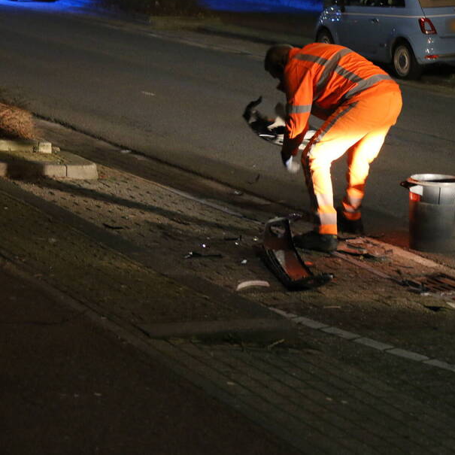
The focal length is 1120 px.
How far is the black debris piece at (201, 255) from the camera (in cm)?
782.8
